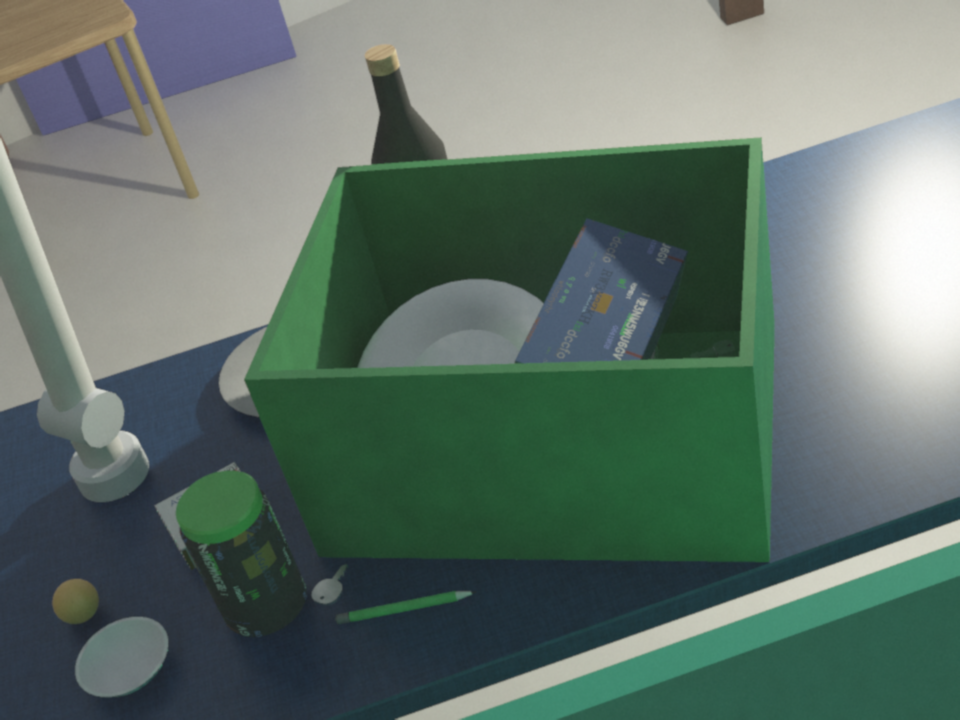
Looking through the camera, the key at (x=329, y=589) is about 1.2 metres away.
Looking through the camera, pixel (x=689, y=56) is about 3.2 metres away.
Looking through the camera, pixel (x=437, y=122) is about 3.2 metres away.
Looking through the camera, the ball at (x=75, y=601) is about 1.2 metres away.
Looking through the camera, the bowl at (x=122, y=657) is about 1.2 metres away.
